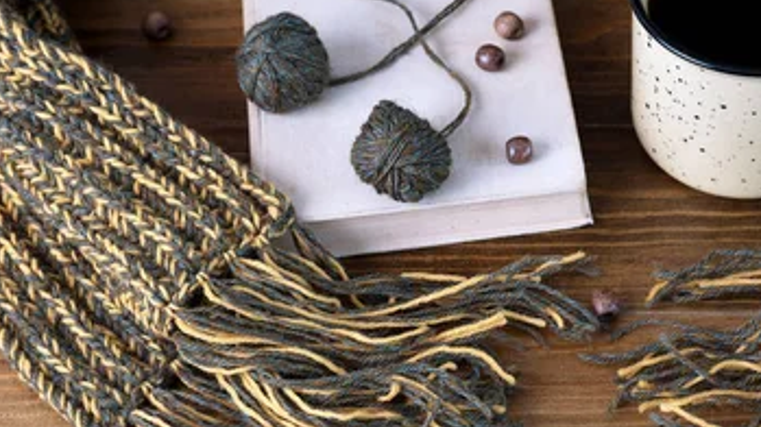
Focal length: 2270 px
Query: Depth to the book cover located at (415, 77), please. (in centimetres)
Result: 88.7 centimetres
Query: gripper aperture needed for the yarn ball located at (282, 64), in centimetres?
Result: 3.7 centimetres
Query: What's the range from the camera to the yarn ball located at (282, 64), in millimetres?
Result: 855 millimetres
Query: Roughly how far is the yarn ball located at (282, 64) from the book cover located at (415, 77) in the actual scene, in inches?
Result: 2.3 inches
